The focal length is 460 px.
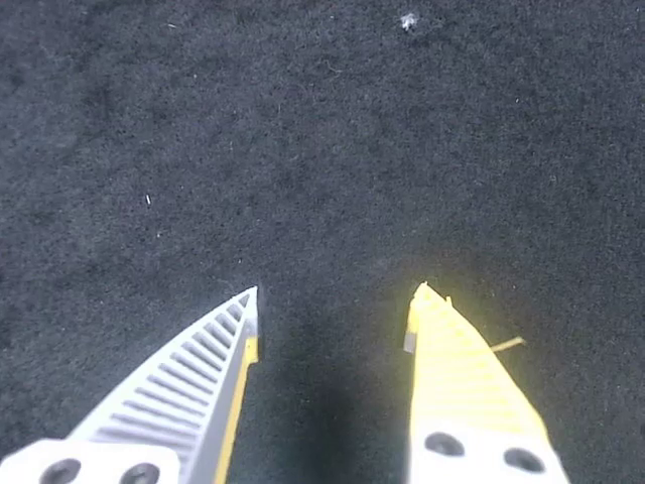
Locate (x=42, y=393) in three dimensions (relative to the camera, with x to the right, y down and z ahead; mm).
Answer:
(-85, 50, 145)

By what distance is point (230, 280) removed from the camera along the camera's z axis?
0.526ft

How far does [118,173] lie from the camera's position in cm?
15.8

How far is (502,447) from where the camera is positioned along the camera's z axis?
7.7 centimetres

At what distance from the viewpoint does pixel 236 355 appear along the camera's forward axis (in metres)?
0.106

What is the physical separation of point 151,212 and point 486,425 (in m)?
0.122

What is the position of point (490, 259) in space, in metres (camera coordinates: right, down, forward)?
(0.070, 0.009, 0.180)

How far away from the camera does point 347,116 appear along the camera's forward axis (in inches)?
6.92

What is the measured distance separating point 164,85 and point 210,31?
2.7cm

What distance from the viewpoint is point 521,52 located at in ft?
0.634

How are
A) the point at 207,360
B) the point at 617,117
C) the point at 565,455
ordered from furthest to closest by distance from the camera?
the point at 617,117 > the point at 565,455 > the point at 207,360

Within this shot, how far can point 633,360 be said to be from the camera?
185 mm

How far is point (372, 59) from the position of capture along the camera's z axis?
18.1 centimetres

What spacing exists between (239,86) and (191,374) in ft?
0.364

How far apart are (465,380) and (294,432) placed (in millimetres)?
82

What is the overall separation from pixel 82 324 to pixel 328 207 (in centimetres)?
9.2

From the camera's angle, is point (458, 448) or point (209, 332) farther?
point (209, 332)

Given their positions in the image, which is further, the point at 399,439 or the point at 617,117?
the point at 617,117

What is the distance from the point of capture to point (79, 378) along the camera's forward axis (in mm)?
148

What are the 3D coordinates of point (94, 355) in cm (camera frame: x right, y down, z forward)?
(-7.1, 3.9, 15.0)

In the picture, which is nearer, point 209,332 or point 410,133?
point 209,332

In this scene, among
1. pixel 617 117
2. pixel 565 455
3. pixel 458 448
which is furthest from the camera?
pixel 617 117
